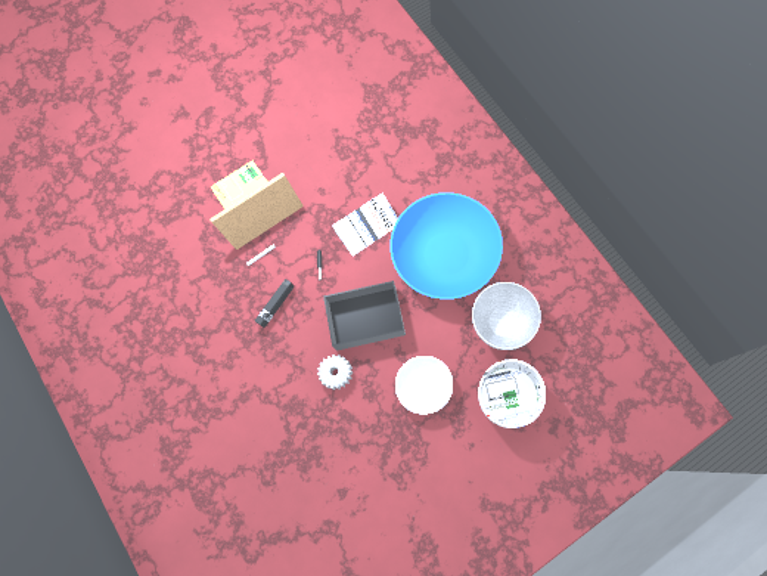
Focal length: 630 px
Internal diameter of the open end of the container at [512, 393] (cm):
8.2
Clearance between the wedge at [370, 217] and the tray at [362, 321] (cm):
6.0
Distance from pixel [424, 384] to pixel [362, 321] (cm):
12.6
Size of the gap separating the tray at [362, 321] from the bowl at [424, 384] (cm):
3.8
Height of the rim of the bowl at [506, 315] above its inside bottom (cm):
4.3
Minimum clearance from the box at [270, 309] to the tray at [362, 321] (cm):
5.4
